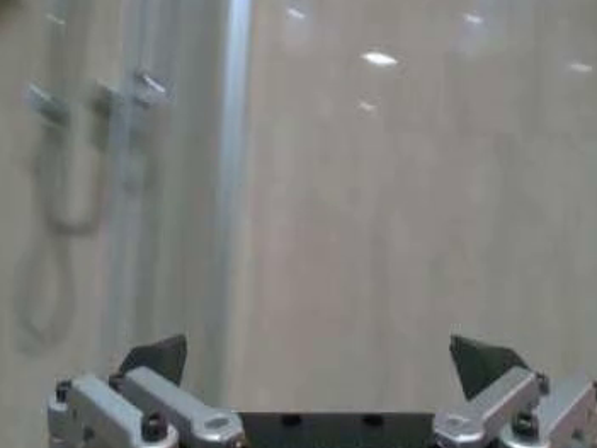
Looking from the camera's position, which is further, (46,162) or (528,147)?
(46,162)

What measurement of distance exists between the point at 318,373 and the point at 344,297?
14.8 cm

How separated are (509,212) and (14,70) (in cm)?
133.1

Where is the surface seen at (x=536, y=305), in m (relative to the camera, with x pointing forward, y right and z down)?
(1.267, 0.537, 0.136)

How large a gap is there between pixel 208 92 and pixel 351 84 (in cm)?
35.0

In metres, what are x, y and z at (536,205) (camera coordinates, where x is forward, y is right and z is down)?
(1.277, 0.547, -0.035)

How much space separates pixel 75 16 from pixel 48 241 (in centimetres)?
46.5

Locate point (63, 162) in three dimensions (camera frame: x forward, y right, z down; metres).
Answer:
(1.468, -0.630, -0.125)

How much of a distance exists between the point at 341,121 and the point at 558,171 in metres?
0.510

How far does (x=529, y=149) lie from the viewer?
4.211 ft

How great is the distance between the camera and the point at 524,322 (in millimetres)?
1270

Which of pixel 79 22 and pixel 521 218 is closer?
pixel 521 218

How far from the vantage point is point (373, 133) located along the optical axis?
1.344 metres

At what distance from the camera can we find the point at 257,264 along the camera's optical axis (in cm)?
137.4

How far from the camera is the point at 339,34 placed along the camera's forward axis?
1367 millimetres

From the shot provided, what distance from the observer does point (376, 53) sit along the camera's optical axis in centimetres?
135.1

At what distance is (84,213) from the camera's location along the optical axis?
1.452 m

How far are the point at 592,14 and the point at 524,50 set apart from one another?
6.44 inches

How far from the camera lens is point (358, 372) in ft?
4.339

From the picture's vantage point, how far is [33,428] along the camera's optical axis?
1436 mm
